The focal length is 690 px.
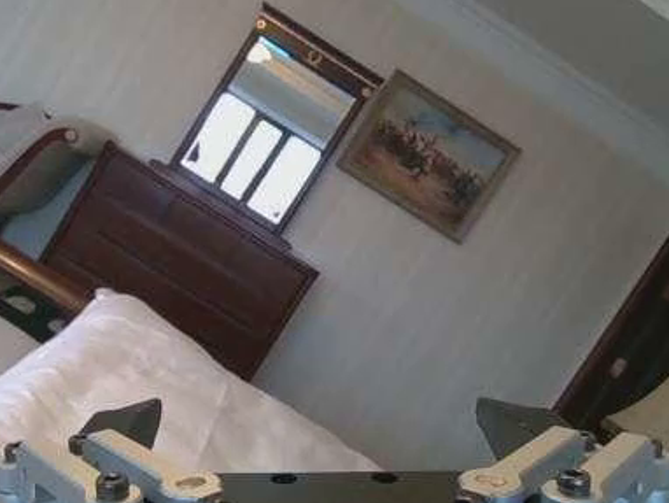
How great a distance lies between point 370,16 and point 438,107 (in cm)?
59.0

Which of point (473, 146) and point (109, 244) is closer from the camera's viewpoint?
point (109, 244)

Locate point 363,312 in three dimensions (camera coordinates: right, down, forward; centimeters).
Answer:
(14.8, 32.5, 372.8)

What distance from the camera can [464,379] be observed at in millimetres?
3815

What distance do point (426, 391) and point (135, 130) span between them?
2.080m

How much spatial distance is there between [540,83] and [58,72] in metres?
2.509

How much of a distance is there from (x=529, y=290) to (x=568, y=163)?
70.2cm

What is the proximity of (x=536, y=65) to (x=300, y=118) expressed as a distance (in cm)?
127.6

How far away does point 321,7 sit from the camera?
3568mm

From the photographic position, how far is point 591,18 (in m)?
3.121

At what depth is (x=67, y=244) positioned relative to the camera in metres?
3.095

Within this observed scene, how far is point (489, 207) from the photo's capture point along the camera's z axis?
3754 millimetres

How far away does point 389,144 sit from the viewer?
3.661m

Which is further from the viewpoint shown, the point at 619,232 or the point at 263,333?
the point at 619,232

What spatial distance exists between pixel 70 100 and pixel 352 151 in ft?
4.864

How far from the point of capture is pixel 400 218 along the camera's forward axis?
3709 mm

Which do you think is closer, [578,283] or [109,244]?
[109,244]

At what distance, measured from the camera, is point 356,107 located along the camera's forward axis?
11.824 feet

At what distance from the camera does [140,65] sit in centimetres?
349.3

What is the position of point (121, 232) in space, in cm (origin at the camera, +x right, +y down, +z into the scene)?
(-97.9, -9.1, 311.3)

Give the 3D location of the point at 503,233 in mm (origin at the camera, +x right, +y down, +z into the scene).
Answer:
(896, -96, 3776)
